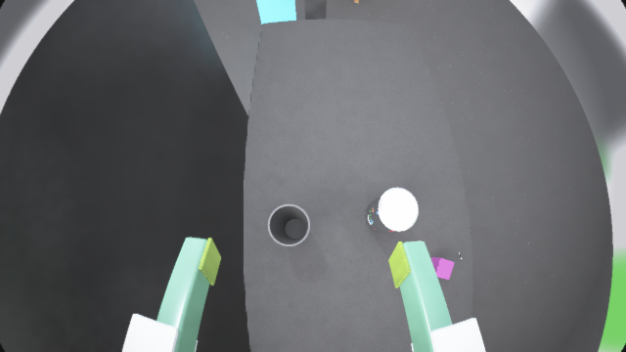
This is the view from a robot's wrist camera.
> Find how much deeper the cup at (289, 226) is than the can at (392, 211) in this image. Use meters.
about 0.100 m
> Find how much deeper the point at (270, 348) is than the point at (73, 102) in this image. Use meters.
about 0.183 m
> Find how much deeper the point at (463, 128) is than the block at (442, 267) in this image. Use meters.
about 0.950 m
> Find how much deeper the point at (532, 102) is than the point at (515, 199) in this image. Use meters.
about 0.281 m
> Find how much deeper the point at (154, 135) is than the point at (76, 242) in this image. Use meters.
about 0.233 m
